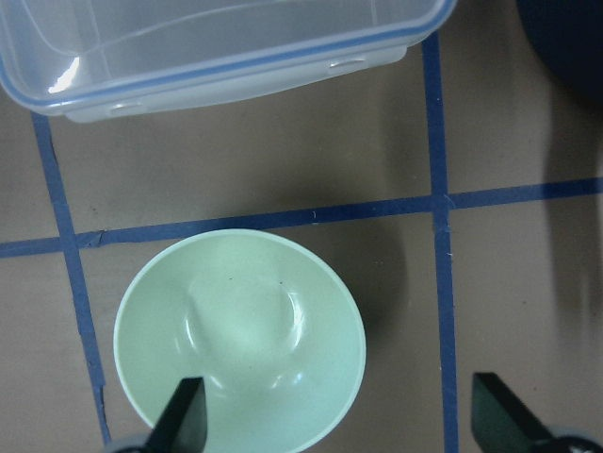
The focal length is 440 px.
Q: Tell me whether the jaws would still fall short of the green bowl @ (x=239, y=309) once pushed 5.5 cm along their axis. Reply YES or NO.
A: YES
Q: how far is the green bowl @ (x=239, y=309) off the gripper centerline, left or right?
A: 5.4 cm to the left
